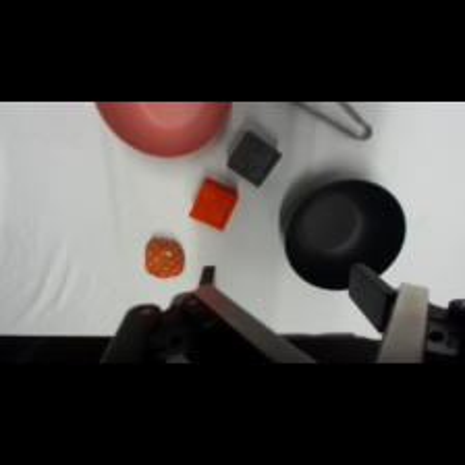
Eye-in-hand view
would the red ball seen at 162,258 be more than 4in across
No.
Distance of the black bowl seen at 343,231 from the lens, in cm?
42.6cm.
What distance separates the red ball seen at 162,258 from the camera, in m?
0.403m.
